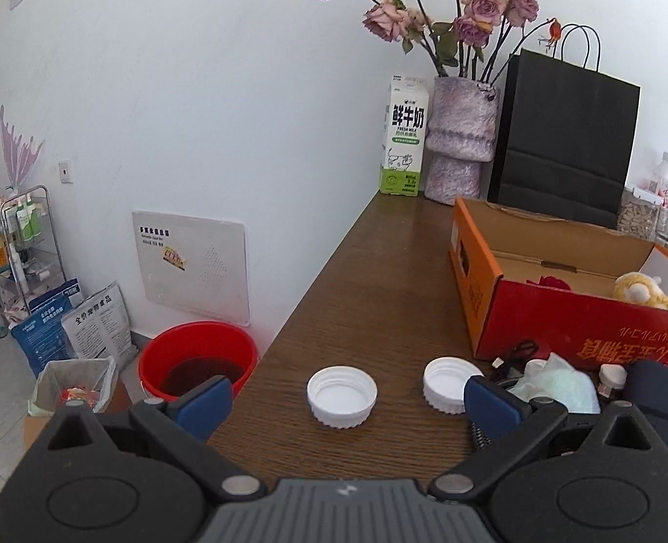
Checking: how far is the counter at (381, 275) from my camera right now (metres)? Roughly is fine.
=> Depth: 0.38 metres.
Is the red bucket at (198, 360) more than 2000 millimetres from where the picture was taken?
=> no
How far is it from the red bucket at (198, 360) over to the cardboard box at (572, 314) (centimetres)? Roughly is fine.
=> About 105 centimetres, straight-line.
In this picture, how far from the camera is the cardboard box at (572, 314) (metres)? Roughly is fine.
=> About 0.22 metres from the camera.
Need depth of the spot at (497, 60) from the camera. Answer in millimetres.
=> Approximately 593 millimetres.
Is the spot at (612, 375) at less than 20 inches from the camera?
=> yes
